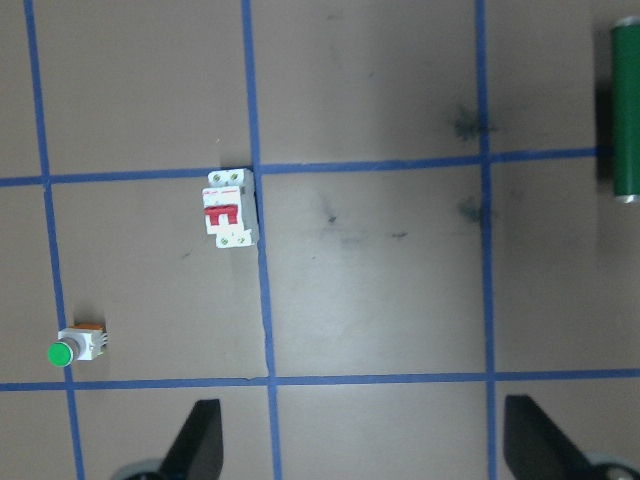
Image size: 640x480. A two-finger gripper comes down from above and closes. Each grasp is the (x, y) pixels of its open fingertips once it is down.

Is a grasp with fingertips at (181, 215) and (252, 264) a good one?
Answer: No

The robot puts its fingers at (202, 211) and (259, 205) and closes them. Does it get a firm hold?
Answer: Yes

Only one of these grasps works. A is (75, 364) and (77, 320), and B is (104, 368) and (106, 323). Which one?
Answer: A

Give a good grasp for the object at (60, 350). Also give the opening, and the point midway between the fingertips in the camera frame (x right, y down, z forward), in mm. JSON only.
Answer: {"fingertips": [[42, 336], [112, 346]], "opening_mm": 80, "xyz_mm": [-268, 113, 498]}

